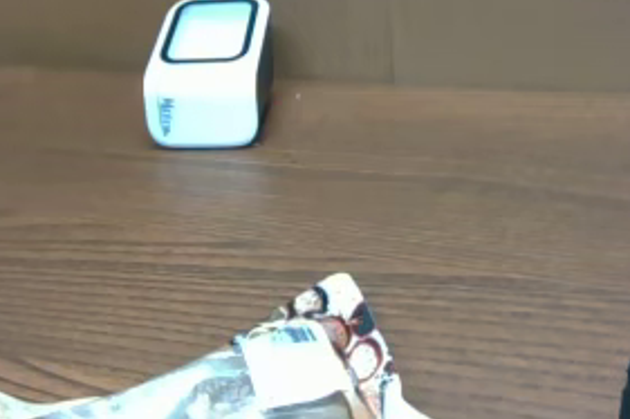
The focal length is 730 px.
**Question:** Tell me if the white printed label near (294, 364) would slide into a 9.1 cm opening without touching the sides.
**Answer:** Yes.

